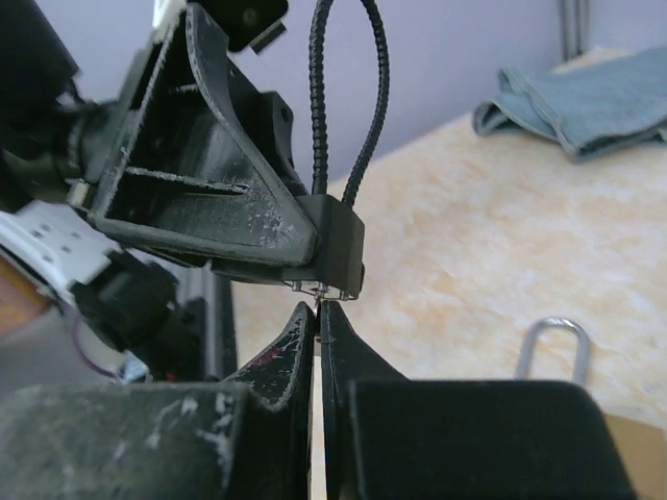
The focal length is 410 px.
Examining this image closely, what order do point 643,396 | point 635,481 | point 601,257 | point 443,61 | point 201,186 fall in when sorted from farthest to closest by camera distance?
1. point 443,61
2. point 601,257
3. point 643,396
4. point 635,481
5. point 201,186

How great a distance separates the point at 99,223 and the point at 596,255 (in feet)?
1.32

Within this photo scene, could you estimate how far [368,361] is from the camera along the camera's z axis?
0.289ft

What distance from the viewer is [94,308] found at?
0.38 meters

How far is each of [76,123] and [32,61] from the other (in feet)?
0.10

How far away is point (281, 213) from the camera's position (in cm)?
13.4

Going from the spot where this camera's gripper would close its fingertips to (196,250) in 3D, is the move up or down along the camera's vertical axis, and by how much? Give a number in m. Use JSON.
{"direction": "up", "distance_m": 0.021}

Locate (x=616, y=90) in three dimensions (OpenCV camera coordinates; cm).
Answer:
(35.2, -20.3, 50.2)

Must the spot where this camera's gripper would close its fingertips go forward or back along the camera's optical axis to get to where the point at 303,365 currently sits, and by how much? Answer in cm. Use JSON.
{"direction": "back", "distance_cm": 6.1}

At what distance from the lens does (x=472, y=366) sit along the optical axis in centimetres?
34.3

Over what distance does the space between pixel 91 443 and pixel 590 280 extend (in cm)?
41.1

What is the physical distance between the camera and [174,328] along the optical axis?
460mm

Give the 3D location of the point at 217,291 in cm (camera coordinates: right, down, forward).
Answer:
(-16.7, 5.4, 58.8)

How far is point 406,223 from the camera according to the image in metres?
0.52

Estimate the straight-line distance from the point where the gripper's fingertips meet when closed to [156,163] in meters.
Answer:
0.08

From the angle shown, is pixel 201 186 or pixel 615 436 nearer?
pixel 201 186

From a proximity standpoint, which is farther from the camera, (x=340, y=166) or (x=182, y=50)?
(x=340, y=166)

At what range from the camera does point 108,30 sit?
54.2cm

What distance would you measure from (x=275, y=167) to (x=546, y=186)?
1.290 ft

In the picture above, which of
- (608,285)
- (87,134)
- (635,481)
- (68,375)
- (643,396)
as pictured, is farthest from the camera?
(68,375)

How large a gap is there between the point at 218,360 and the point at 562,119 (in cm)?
50.0

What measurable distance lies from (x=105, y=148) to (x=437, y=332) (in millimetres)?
309

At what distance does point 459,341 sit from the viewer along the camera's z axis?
1.201 feet

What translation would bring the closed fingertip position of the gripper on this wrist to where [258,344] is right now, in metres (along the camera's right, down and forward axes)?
(-0.081, 0.083, 0.316)

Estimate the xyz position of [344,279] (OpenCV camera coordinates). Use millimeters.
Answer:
(4, 9, 139)

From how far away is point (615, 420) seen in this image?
259 mm

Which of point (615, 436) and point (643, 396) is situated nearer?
point (615, 436)
